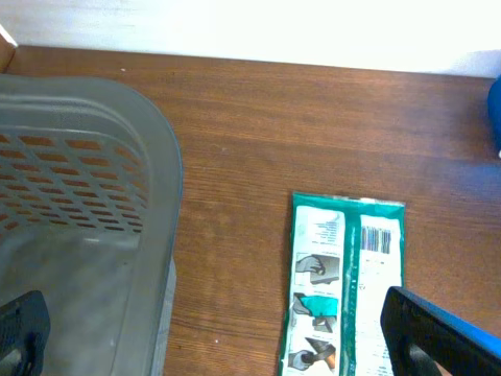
- From where this photo was taken, how far away is the green packet? Answer in mm. Roughly is fine.
- Approximately 422 millimeters.
- Left or right: where is the green packet relative to the jaws?
- From what I can see, right.
- Along the approach axis only, how far from the fingertips to the grey plastic basket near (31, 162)? Answer in mm. Roughly is fine.
- About 178 millimeters.
- how far left-right is the grey plastic basket relative to the hand
Answer in mm. Roughly is fine.
- Best guess: 147 millimeters left.
